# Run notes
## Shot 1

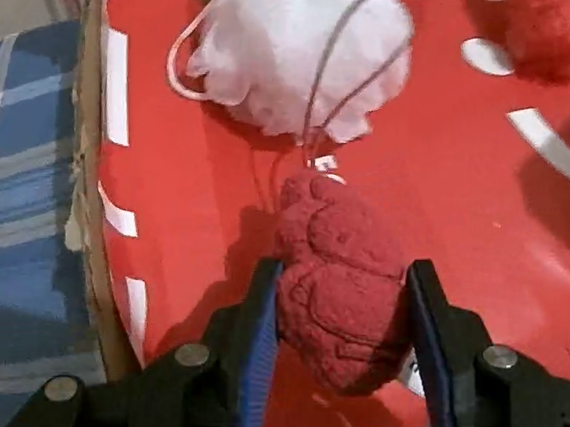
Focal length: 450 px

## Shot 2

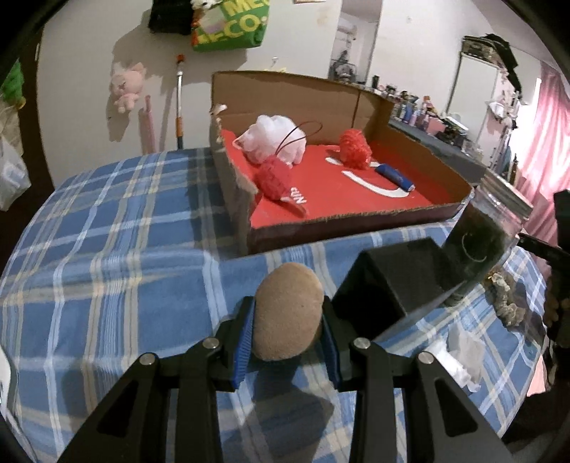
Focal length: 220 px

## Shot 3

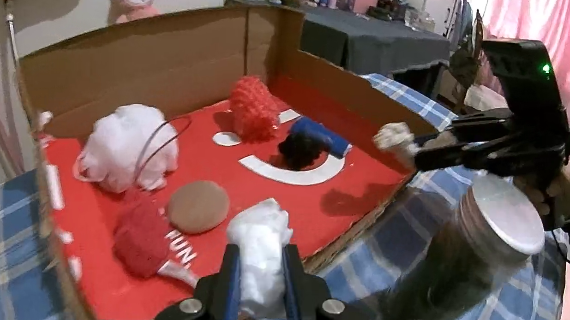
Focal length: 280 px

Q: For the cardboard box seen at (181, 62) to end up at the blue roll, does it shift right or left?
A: right
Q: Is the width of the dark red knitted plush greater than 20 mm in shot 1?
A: yes
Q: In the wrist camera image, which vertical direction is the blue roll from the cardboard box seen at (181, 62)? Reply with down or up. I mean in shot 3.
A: down
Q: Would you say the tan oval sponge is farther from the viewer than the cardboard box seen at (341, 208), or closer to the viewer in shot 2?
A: closer
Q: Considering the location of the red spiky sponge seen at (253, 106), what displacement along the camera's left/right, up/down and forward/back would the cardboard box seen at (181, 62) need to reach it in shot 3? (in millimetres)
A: right by 87 mm / down by 59 mm / back by 1 mm
